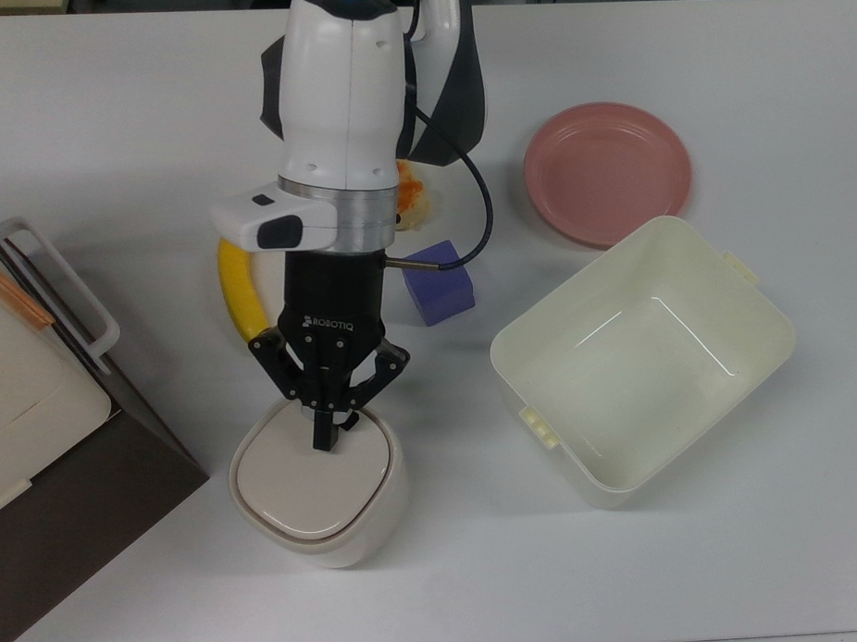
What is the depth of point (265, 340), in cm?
66.2
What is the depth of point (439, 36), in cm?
67.8
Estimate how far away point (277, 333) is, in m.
0.666
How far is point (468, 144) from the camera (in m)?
0.709
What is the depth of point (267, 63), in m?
0.623
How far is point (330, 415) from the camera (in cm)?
67.9
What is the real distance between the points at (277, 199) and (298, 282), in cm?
6.6
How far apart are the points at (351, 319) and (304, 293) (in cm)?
3.9
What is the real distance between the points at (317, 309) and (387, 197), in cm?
10.0
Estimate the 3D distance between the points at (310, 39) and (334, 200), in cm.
10.9
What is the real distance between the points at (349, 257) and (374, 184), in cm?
7.2
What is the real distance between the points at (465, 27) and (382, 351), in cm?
27.7
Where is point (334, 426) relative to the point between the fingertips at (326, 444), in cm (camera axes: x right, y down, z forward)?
1.0, -1.7, -1.4
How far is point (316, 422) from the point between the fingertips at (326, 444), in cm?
2.9
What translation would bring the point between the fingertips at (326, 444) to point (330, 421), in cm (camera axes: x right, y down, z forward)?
0.9, -2.2, -2.0
